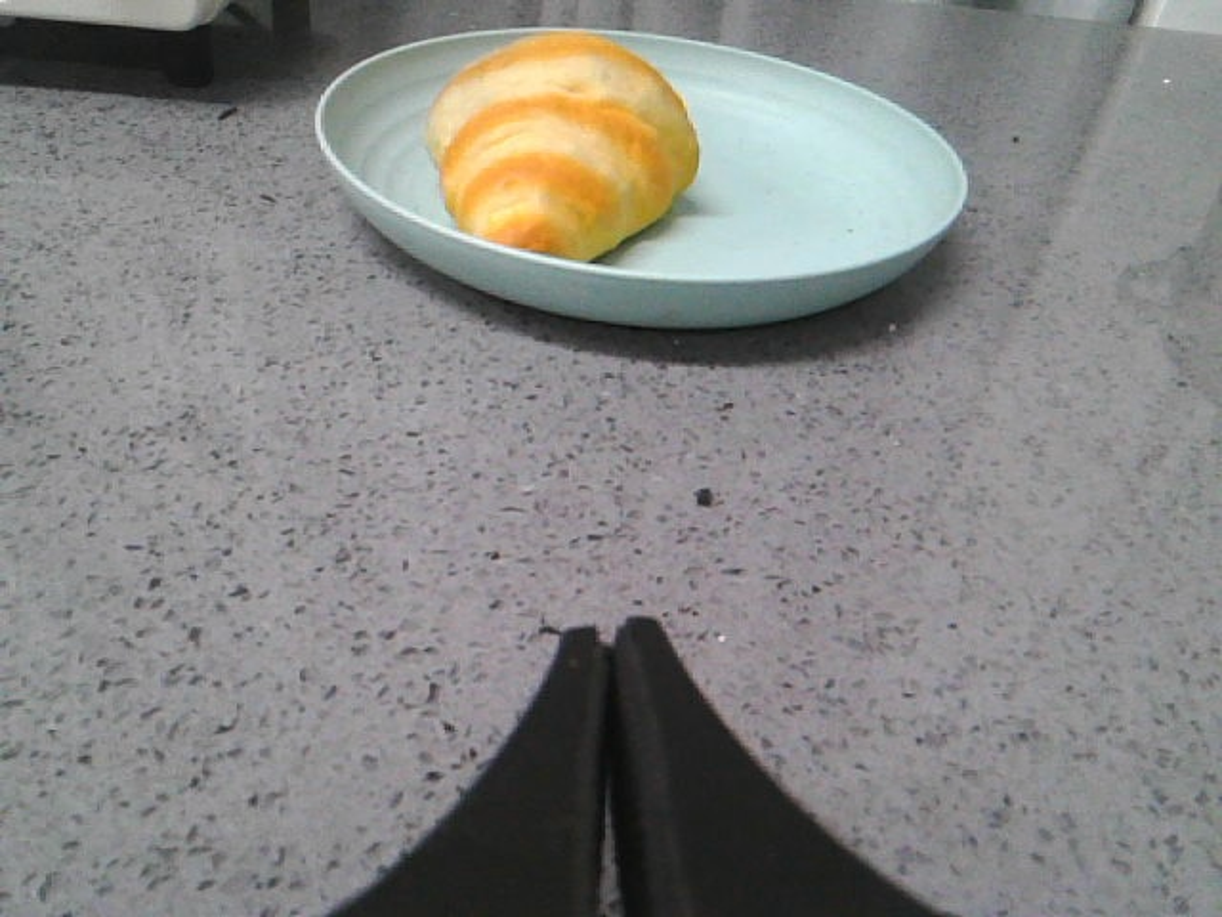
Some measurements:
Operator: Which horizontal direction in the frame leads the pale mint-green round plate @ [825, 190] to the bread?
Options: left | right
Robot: left
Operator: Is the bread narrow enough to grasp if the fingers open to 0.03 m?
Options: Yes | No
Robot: No
